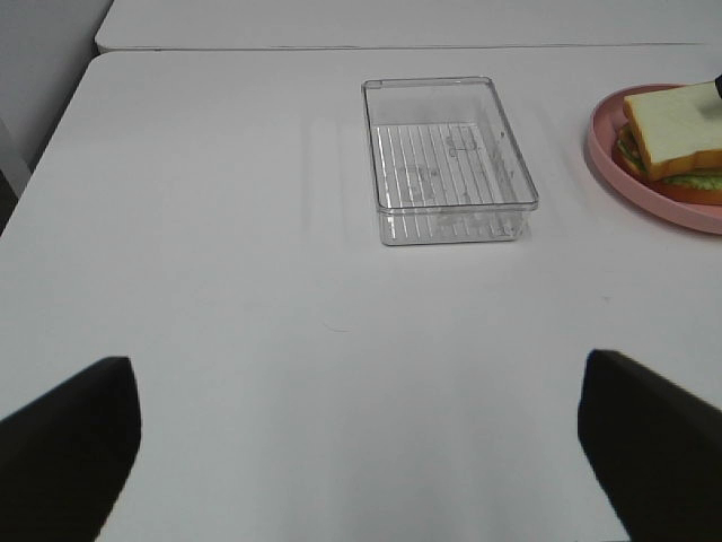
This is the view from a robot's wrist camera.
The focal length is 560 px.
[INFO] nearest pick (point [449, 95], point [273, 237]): point [273, 237]
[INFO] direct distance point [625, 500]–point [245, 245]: 40.3 cm
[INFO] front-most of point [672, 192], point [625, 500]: point [625, 500]
